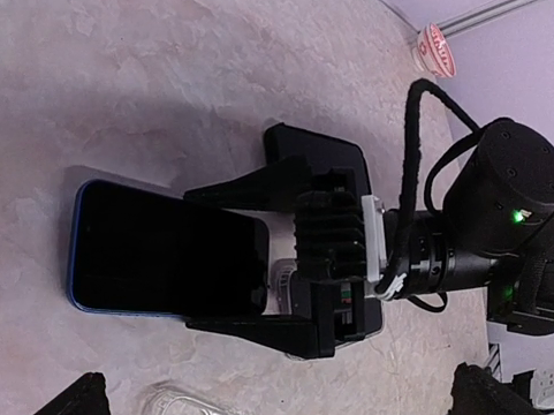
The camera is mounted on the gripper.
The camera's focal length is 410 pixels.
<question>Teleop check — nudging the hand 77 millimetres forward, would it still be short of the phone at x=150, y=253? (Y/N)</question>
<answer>Y</answer>
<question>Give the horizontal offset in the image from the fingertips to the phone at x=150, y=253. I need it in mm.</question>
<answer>73 millimetres left, more or less.</answer>
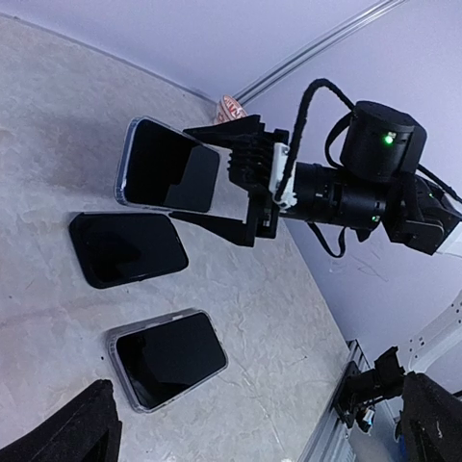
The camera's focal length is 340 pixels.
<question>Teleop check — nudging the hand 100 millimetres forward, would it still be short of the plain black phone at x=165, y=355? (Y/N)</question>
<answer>Y</answer>
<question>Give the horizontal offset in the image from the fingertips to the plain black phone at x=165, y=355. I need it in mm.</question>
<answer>88 millimetres left, more or less.</answer>
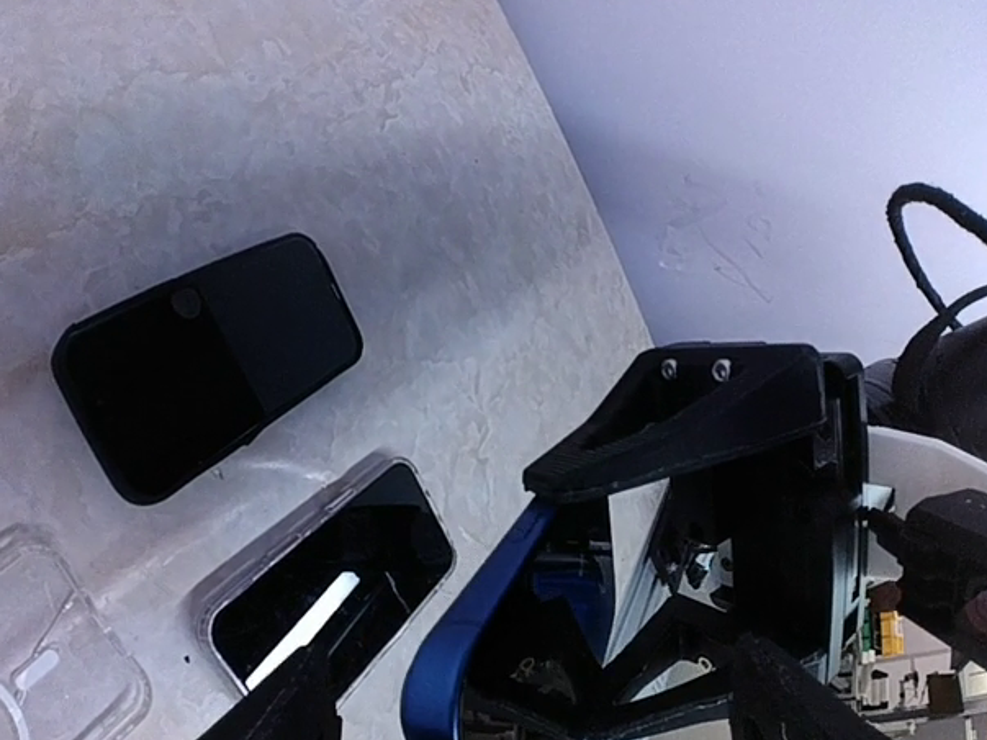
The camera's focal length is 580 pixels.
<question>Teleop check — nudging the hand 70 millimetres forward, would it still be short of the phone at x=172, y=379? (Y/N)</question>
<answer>Y</answer>
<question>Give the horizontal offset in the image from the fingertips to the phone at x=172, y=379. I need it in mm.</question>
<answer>143 millimetres left, more or less.</answer>
